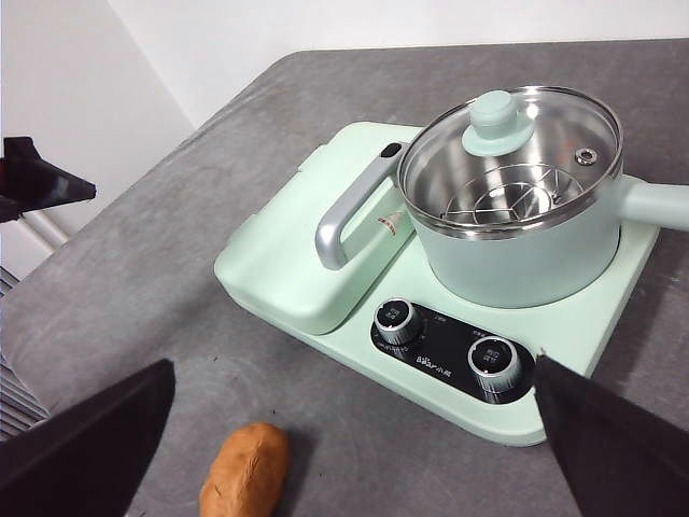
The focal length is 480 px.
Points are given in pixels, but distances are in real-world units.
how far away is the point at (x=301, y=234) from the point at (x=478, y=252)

19.3 cm

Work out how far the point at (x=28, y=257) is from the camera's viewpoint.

142.0 cm

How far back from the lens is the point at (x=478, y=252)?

33.3 cm

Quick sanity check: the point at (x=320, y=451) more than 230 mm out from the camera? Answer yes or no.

yes

